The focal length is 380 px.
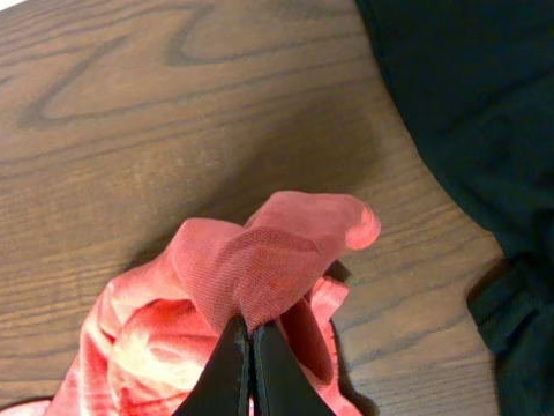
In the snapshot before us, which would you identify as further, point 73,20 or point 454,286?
point 73,20

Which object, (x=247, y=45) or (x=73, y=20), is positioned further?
(x=73, y=20)

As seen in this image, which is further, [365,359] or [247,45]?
[247,45]

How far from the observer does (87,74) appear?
294mm

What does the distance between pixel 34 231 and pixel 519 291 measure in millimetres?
349

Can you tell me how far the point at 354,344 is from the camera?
25.3 cm

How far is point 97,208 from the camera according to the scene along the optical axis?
28.5cm

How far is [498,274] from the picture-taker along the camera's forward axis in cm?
24.4

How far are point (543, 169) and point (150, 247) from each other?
0.264 metres

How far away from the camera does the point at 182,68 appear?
0.282 meters

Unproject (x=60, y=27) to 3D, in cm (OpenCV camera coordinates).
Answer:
(-18.3, -15.3, 30.0)

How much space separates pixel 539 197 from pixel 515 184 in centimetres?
1.4

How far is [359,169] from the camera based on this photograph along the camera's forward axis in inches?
10.22

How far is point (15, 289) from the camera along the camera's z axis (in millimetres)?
292

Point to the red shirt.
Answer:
(263, 260)

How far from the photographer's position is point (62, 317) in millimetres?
284

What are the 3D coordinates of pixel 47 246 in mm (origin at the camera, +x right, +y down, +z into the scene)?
(-186, 32, 290)

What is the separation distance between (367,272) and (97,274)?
0.663 feet
